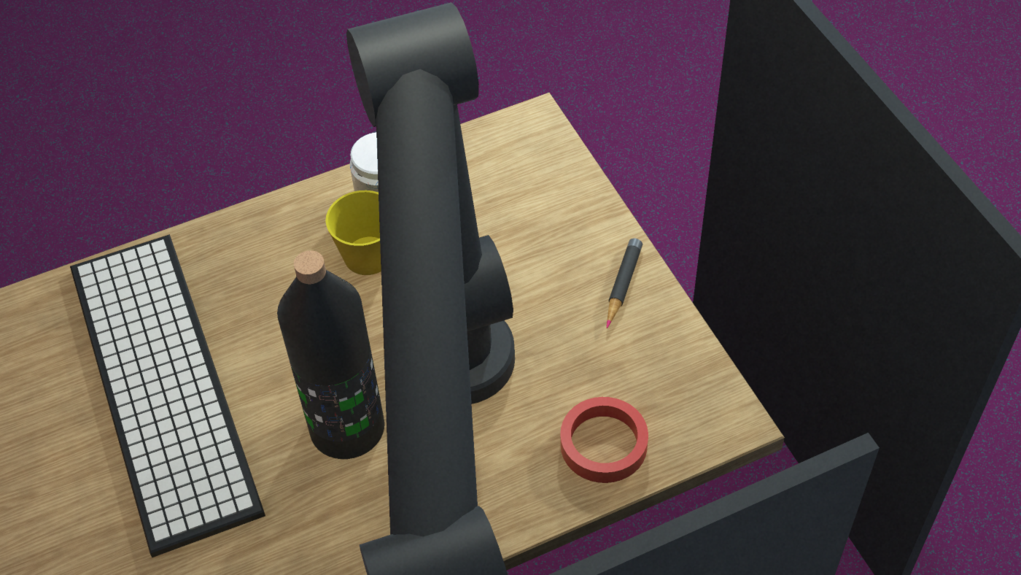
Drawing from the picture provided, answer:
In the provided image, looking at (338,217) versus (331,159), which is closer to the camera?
(338,217)

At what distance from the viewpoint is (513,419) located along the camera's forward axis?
1648 mm

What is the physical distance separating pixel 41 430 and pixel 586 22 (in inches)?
68.59

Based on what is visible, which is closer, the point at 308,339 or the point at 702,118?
the point at 308,339

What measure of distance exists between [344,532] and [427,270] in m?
0.422

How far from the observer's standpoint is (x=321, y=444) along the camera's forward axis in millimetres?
1611

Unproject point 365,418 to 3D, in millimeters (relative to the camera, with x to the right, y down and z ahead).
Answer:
(-162, 146, 1576)

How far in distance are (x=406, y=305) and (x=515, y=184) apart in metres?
0.627

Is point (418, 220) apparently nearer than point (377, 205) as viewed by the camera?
Yes

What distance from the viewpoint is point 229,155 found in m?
2.859

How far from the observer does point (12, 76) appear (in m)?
3.014

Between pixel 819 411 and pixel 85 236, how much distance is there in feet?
4.719

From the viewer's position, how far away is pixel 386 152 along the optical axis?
4.396ft

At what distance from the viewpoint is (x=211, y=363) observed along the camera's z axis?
1691 millimetres

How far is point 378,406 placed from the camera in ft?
5.250

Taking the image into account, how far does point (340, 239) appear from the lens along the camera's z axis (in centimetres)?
172.0

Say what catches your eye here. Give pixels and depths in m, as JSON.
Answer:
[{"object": "bottle", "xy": [331, 360], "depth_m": 1.463}, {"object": "marker", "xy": [623, 278], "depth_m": 1.745}]

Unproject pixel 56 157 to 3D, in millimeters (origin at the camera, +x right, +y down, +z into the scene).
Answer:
(-922, -263, 2869)
